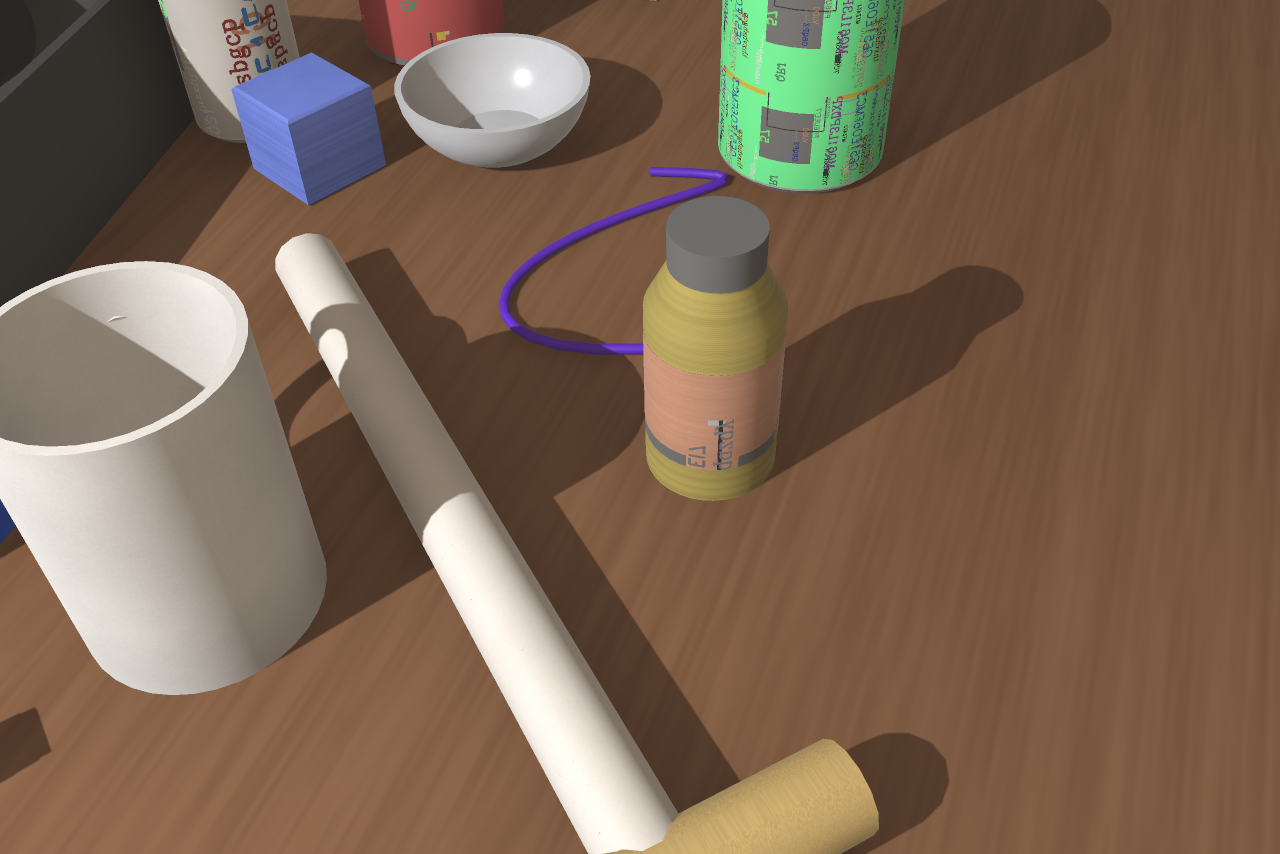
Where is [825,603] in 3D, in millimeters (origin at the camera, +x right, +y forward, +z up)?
(57, 376, -54)

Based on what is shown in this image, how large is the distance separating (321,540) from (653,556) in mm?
108

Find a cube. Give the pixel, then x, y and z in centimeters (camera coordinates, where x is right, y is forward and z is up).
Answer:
[310, 127], at (-13.7, 51.0, 12.5)

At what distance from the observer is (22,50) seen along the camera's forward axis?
1.728ft

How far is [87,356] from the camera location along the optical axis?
349 millimetres

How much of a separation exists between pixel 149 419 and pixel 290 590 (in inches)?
2.78

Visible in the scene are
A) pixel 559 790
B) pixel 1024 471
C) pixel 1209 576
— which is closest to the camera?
pixel 559 790

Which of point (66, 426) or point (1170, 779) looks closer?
point (1170, 779)

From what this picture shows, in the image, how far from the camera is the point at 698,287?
35.4 centimetres

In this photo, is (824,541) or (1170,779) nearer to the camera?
(1170,779)

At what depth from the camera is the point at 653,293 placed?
37.0cm

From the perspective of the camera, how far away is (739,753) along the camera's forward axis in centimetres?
34.1

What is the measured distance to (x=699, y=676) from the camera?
0.359 m

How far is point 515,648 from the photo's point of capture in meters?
0.338

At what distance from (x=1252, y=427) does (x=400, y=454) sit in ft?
0.959

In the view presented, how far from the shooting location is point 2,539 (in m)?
0.400

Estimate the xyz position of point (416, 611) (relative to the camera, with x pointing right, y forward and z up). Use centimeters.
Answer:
(-6.9, 37.7, -5.7)

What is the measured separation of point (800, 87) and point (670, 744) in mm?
275
